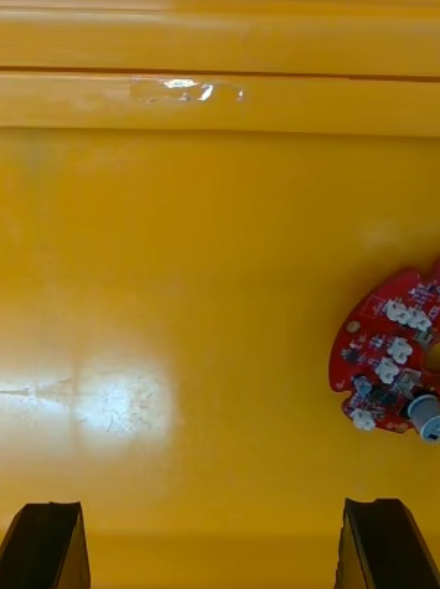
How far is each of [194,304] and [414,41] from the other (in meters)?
0.14

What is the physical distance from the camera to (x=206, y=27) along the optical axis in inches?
5.75

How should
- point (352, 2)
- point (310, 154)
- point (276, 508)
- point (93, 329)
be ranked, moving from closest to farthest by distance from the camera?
point (352, 2) < point (310, 154) < point (93, 329) < point (276, 508)

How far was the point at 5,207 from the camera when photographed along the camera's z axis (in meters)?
0.23

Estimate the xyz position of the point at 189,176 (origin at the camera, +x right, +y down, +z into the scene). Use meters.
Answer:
(-0.012, -0.047, 0.229)

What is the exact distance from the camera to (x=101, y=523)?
31.6cm

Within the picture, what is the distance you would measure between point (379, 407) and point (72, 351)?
0.14m

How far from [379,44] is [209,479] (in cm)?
22.7

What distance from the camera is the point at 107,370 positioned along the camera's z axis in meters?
0.27

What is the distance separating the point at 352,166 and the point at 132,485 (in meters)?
0.19

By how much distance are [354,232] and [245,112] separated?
10.1cm

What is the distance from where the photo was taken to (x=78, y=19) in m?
0.14

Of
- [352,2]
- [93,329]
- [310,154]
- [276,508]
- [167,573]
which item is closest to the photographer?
[352,2]

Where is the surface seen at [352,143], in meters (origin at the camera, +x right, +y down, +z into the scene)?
(0.052, -0.060, 0.224)

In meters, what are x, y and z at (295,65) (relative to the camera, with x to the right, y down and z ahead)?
(0.020, -0.062, 0.151)

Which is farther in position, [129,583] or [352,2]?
[129,583]

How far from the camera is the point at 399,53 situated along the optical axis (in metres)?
0.15

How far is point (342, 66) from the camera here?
15.1cm

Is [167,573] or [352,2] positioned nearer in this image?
[352,2]

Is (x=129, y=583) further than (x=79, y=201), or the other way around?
(x=129, y=583)

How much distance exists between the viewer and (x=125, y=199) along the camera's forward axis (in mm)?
233

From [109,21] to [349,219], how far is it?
13.1cm

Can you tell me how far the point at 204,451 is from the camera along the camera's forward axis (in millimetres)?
294
